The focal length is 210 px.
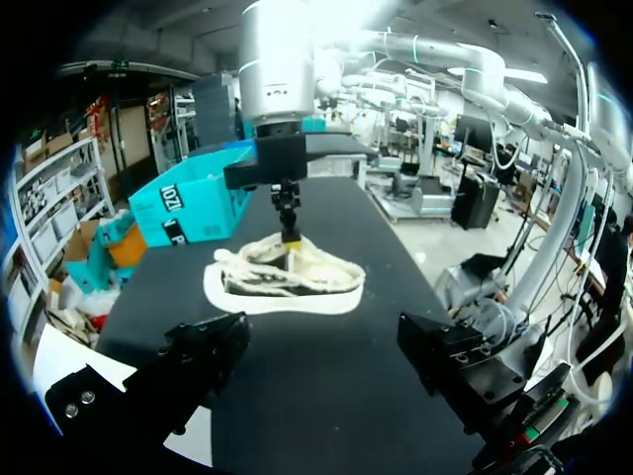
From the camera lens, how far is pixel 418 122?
68.75 inches

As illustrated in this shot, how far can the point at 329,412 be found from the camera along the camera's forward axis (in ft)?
0.61

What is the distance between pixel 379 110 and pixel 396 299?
88.53 inches

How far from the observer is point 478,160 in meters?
1.67

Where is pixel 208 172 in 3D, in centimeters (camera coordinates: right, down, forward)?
(-45.5, -28.2, 72.0)

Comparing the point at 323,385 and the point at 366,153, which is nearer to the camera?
the point at 323,385

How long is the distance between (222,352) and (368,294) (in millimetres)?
300

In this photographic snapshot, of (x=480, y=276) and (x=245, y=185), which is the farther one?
(x=480, y=276)

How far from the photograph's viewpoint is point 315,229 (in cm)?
51.0

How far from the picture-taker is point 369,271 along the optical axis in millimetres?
386

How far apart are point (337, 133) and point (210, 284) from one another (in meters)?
2.67

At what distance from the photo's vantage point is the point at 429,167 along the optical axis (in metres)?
1.93

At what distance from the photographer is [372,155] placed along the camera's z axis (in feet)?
4.50

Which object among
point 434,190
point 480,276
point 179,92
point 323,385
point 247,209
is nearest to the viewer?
point 323,385

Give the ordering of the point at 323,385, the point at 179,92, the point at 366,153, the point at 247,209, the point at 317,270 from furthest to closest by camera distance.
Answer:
the point at 179,92 > the point at 366,153 > the point at 247,209 > the point at 317,270 > the point at 323,385

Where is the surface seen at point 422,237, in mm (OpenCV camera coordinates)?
(914, -43, 1735)

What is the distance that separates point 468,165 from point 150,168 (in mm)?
4406

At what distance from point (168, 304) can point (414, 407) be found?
0.43 metres

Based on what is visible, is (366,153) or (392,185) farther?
(392,185)

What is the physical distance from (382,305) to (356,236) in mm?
202

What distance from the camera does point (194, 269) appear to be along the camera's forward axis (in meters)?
0.39

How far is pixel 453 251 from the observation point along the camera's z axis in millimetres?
1580

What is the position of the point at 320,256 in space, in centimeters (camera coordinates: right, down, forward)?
(-0.1, 2.2, 33.4)
